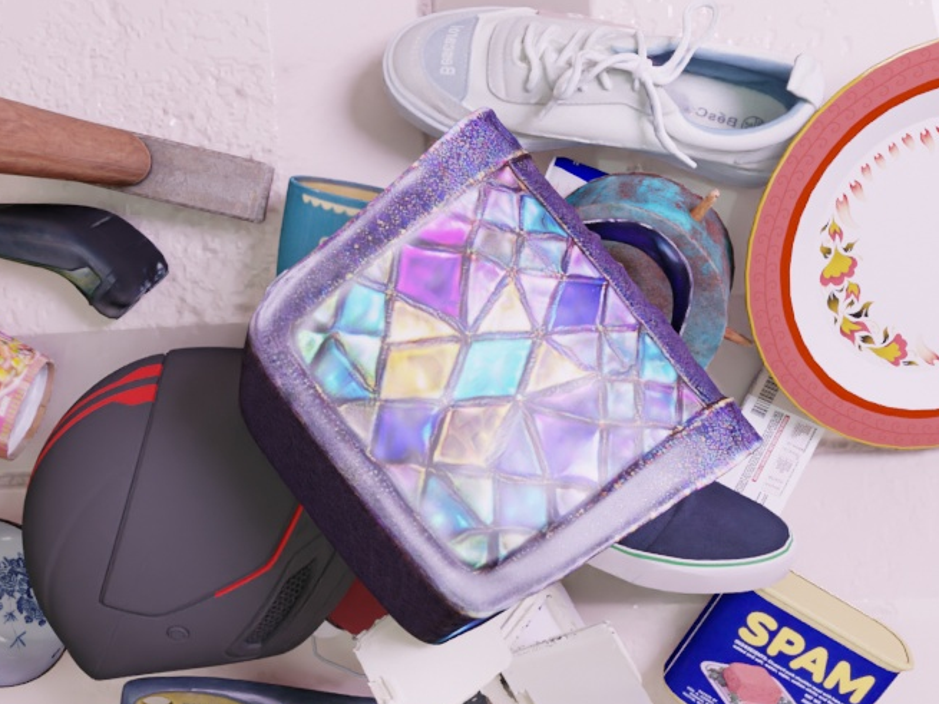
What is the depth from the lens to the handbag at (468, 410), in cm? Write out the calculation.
Edges: (335, 233), (600, 556)
Physical size across the line of sight ≈ 20.3 cm
Size in the image = sqrt((600 - 335)^2 + (556 - 233)^2) = 418 px
Focal length ≈ 1320 px
Depth = focal length * physical size / size in the image = 1320 * 20.3 / 418 = 64.1 cm
